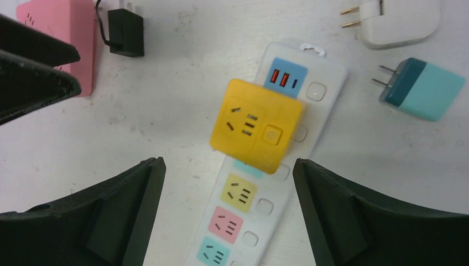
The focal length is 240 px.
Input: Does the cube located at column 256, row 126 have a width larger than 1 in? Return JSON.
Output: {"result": true}
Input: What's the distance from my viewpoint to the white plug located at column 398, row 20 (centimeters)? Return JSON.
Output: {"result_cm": 20.5}
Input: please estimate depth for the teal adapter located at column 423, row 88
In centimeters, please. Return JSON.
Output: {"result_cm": 19.6}
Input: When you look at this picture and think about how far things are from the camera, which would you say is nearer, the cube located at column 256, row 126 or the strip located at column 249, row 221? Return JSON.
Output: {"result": "cube"}
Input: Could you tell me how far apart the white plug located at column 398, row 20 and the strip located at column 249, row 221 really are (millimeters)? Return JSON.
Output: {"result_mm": 234}
